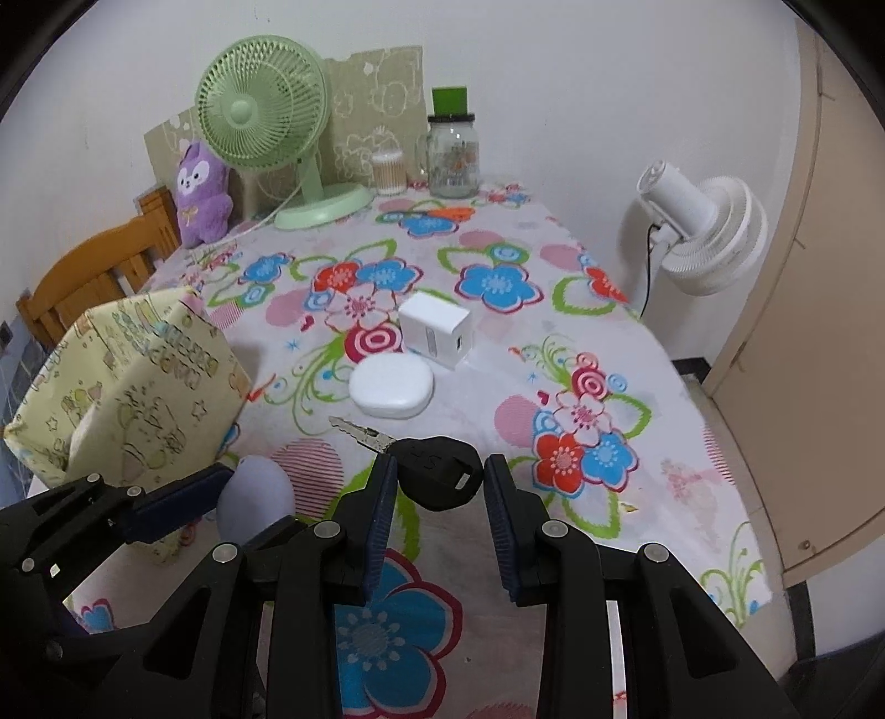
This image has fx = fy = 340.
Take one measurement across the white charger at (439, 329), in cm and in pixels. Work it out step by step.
Actual span ≈ 5.8 cm
Edge pixels: (398, 309), (471, 345)
Span in the image = √((471 - 398)² + (345 - 309)²) = 81 px
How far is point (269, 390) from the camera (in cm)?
23.8
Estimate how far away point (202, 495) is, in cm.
11.0
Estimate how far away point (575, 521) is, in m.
0.161
